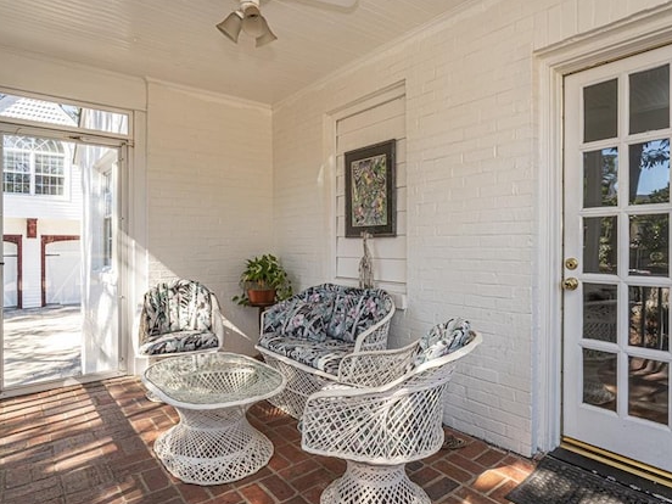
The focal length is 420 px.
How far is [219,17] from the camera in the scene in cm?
284

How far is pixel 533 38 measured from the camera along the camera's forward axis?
2.32 meters

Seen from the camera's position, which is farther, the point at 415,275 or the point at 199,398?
the point at 415,275

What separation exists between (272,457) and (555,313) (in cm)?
182

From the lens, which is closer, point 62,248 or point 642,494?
point 642,494

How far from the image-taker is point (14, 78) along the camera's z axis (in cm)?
338

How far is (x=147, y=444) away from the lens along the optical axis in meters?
2.57

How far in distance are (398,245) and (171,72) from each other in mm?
2554

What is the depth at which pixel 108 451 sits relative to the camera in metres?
2.51

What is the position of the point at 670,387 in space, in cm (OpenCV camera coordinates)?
(162, 66, 199)

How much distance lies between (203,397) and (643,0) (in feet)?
9.66

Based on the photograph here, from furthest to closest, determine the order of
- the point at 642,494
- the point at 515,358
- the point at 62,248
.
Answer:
1. the point at 62,248
2. the point at 515,358
3. the point at 642,494

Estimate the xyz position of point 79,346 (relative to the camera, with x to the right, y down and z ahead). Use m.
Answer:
(-2.39, 0.88, 3.96)

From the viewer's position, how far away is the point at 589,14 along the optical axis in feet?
6.89

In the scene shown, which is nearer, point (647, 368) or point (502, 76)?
point (647, 368)

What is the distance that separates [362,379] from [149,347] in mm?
1735

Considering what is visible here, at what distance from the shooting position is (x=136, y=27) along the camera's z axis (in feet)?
9.82

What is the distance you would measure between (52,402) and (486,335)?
3286 mm

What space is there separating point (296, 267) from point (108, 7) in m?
2.61

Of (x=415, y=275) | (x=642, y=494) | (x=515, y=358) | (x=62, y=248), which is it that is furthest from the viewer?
(x=62, y=248)

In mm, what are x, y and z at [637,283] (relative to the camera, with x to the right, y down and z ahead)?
(1542, 159, 2104)

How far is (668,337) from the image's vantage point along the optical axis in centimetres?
199

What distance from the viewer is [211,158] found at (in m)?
4.31
